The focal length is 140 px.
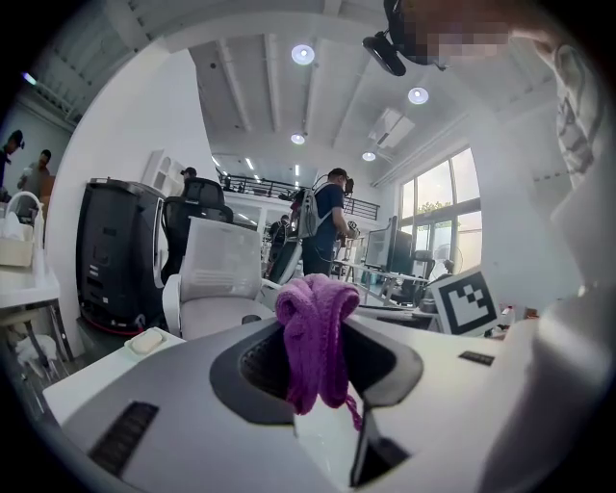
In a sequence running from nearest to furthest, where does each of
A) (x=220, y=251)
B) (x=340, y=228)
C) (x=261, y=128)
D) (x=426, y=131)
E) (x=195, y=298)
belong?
(x=195, y=298) < (x=220, y=251) < (x=340, y=228) < (x=426, y=131) < (x=261, y=128)

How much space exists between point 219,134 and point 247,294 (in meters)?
7.554

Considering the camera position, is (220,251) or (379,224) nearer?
(220,251)

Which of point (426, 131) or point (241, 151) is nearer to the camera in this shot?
point (426, 131)

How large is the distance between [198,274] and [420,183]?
627.7 centimetres

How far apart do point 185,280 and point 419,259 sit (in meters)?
2.772

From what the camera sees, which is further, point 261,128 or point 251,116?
point 261,128

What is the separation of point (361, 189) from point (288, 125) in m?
4.178

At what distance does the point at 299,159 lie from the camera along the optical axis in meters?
5.850

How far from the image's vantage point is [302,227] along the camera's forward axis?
117.9 centimetres

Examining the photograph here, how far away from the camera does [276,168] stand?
20.746 ft

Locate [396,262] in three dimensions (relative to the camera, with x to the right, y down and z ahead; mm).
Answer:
(873, 177, 1360)

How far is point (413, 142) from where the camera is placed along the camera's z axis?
368.9 centimetres

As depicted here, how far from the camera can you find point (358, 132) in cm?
465.5

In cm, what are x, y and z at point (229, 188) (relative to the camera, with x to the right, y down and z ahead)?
(-343.8, -241.9, 550.6)

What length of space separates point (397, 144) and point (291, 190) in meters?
4.607

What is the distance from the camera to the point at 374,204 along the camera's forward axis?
6.046 m

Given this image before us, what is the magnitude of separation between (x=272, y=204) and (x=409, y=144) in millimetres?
5538

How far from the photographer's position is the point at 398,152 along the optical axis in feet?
14.795

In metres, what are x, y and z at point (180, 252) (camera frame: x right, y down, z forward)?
(-0.865, 0.051, 0.781)

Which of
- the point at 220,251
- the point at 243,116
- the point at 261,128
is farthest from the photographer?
the point at 261,128

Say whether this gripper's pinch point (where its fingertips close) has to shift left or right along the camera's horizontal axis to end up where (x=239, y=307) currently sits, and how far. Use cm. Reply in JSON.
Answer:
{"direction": "left", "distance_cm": 39.4}

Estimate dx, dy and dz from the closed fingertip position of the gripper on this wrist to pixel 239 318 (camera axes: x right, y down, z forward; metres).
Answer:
(-0.345, 0.293, 0.497)

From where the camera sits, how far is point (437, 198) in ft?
11.453

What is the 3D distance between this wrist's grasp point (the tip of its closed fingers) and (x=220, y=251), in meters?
0.850

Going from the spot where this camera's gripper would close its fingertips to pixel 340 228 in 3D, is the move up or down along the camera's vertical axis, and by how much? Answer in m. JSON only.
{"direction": "up", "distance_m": 0.192}

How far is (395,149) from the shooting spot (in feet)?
14.775
